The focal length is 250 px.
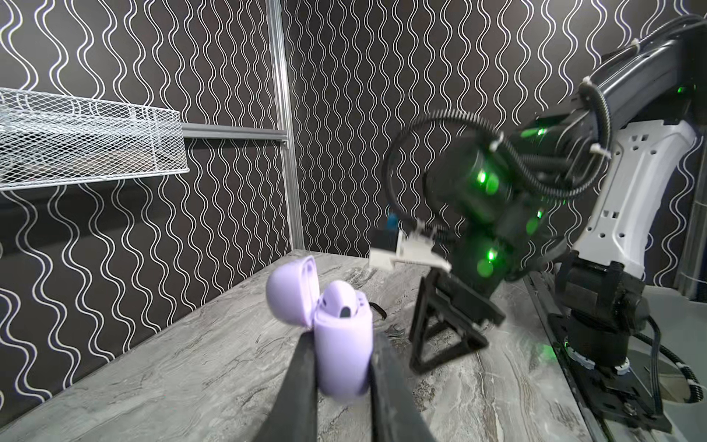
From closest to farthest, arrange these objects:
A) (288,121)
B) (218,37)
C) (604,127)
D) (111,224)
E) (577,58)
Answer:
(604,127) < (111,224) < (577,58) < (218,37) < (288,121)

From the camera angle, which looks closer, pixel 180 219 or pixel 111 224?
pixel 111 224

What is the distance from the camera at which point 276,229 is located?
891 mm

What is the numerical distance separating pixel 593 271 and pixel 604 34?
48.0 centimetres

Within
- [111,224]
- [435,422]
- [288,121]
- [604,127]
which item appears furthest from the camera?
[288,121]

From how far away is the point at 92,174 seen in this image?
347 mm

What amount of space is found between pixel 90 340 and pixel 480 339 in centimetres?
64.3

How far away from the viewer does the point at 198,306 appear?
63.5 cm

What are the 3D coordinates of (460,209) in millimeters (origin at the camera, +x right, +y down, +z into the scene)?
(109, 2, 238)

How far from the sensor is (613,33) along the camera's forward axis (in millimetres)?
497

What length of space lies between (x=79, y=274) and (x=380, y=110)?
0.753 meters

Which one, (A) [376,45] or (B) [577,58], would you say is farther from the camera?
(A) [376,45]

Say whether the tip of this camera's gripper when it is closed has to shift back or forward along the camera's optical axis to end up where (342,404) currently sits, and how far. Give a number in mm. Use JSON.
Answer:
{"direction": "back", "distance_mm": 22}

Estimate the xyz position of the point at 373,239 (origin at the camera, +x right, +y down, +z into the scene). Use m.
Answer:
(0.031, 0.035, 0.291)

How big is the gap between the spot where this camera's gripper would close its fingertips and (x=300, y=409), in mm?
39

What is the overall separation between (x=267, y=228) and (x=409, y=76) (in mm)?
626

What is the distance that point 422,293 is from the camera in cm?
30.8

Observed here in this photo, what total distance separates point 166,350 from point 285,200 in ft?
1.809

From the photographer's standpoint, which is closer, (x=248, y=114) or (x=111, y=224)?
(x=111, y=224)

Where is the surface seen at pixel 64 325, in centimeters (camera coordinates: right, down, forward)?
(-48.4, 19.1, 42.3)

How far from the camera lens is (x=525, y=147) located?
0.875 feet

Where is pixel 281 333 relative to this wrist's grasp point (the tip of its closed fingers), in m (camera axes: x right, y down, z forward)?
(-0.129, 0.183, 0.394)

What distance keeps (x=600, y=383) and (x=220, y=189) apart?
2.719 ft

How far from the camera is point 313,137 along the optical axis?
0.872 m

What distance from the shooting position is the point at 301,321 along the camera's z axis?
8.7 centimetres

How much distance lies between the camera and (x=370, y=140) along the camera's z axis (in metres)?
0.773

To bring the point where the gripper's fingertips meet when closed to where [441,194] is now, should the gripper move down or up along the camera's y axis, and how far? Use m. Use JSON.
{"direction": "up", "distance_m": 0.062}
